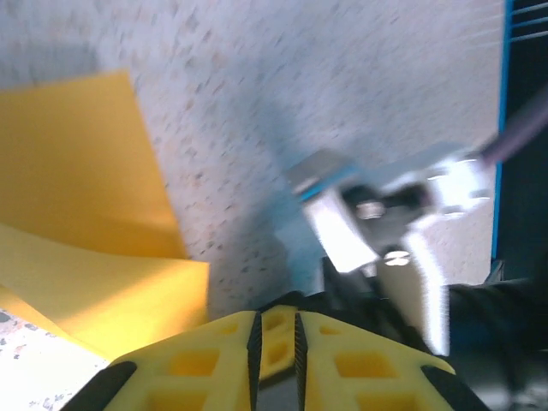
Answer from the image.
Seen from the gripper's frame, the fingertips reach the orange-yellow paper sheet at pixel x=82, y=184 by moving 6.7 centimeters to the left, 2.8 centimeters up and 3.5 centimeters forward.
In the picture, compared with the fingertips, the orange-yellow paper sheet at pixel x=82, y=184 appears higher.
